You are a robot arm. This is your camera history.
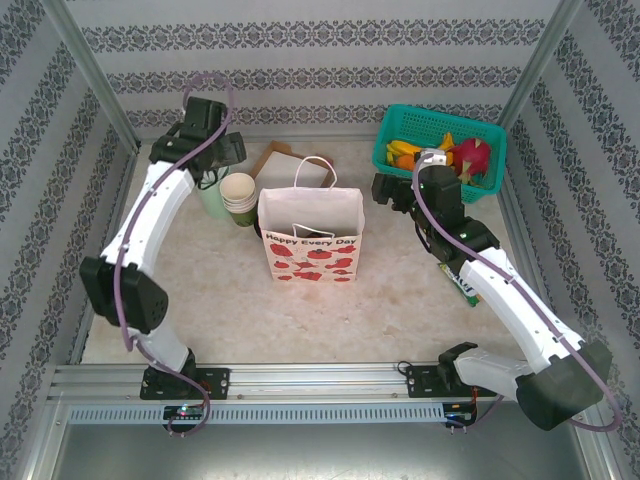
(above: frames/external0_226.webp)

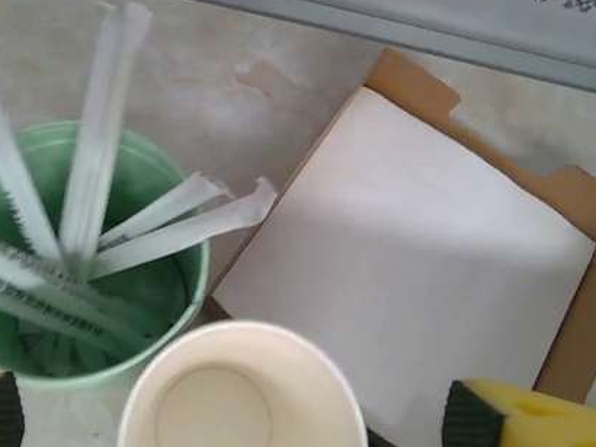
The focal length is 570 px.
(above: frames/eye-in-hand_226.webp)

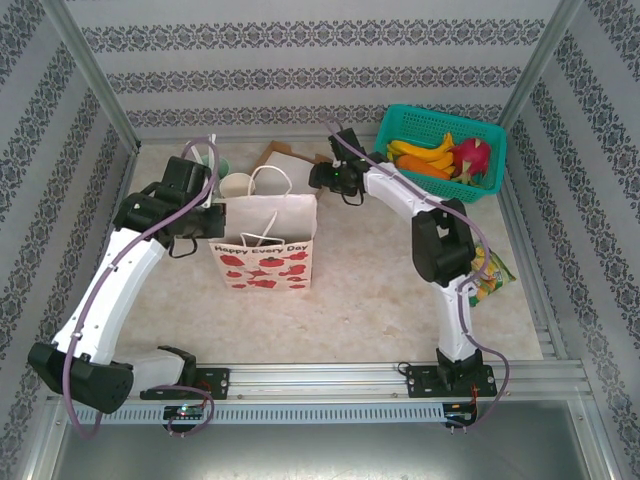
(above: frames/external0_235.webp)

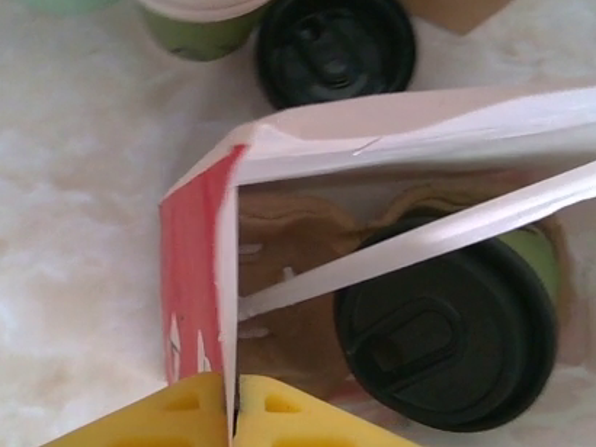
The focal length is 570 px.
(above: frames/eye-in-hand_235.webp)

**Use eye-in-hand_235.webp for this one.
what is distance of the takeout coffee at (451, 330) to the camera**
Approximately 23 cm.

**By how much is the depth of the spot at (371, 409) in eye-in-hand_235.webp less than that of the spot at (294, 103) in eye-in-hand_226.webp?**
12 cm.

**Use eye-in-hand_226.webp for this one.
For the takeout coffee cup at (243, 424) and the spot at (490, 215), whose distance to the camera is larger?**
The spot at (490, 215).

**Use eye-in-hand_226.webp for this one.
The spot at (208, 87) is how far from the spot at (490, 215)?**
Approximately 22 cm.

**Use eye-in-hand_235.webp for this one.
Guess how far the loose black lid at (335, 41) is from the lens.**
Approximately 33 cm.

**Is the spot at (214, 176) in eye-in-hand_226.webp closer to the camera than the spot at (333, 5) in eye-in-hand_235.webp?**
Nope.

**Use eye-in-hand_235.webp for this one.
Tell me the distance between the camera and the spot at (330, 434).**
Approximately 7 cm.

